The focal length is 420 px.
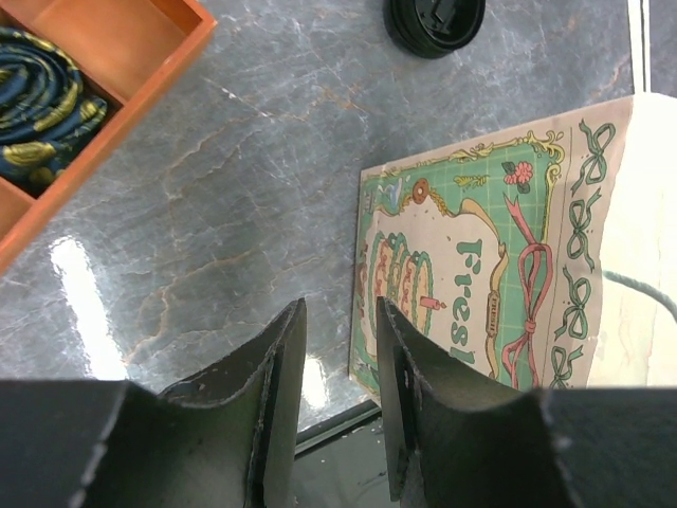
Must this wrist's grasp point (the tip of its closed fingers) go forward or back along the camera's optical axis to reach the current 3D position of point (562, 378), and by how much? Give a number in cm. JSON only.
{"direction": "forward", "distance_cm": 2.9}

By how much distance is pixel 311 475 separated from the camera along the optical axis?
409 mm

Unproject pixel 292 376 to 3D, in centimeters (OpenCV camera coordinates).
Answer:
(-1.4, 3.2, 11.1)

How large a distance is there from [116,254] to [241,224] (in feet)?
0.329

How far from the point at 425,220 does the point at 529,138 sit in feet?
0.313

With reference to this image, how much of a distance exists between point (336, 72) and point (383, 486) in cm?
43.1

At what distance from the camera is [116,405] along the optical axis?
1.32 inches

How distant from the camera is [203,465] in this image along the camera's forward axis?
2.07 inches

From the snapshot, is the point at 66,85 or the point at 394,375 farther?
the point at 66,85

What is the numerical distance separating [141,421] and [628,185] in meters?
0.188

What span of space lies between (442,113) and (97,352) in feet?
1.313

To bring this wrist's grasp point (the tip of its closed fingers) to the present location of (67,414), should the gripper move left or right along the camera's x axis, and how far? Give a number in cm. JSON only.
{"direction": "left", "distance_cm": 2.0}

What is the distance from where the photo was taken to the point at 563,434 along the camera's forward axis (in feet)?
0.101

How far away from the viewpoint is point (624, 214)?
16.4cm

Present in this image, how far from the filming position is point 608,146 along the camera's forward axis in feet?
0.544

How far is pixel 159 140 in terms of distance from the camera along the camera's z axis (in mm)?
328

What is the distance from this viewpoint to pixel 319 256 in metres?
0.398

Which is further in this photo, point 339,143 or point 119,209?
point 339,143

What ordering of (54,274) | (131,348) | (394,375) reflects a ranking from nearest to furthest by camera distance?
(394,375) < (54,274) < (131,348)

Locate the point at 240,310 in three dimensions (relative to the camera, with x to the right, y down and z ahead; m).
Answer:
(-0.092, 0.049, 0.367)

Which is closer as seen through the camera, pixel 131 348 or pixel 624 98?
pixel 624 98

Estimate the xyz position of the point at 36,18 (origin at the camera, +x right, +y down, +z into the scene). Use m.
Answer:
(-0.212, -0.163, 0.283)

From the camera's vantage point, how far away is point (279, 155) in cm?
37.3

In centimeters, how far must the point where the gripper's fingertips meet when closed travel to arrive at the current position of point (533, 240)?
11.1

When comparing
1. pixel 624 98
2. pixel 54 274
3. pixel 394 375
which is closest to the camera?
pixel 394 375

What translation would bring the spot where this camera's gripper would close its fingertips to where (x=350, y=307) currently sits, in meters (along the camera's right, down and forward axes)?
(0.008, 0.034, 0.269)

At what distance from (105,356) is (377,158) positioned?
0.981 ft
